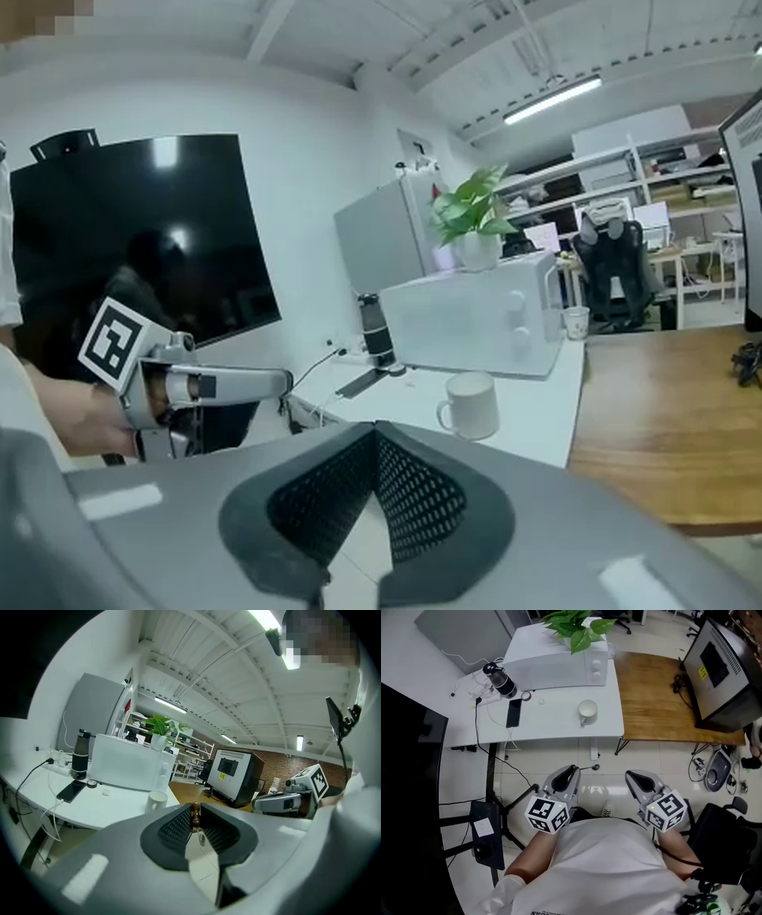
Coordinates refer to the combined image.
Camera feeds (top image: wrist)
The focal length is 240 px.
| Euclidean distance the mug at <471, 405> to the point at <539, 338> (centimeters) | 21.7 |
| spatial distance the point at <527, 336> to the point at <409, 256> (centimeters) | 75.1 |
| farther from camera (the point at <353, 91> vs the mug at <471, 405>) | point at <353, 91> |
